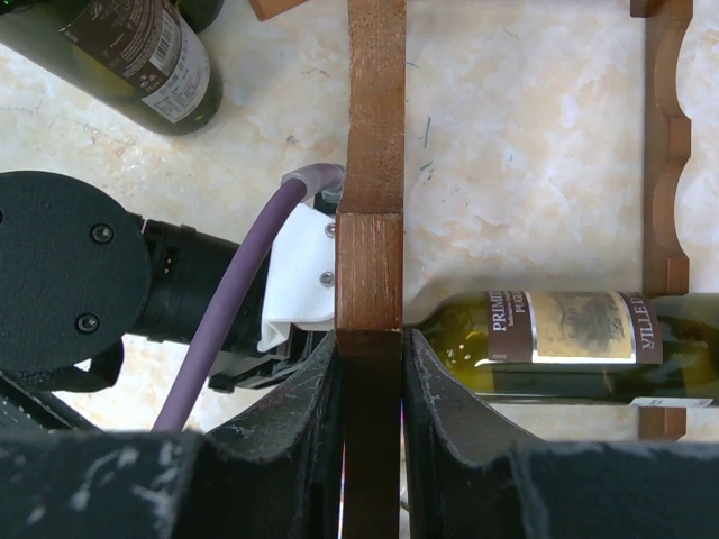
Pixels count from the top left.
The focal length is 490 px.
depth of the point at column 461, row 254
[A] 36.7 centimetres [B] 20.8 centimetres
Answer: [A]
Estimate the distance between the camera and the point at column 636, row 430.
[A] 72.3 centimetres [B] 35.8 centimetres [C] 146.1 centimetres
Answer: [B]
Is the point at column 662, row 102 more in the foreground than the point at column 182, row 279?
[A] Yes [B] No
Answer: [B]
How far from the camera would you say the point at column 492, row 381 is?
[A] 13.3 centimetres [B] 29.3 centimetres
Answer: [B]
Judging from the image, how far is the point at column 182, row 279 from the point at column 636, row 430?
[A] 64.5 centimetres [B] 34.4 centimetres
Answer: [B]
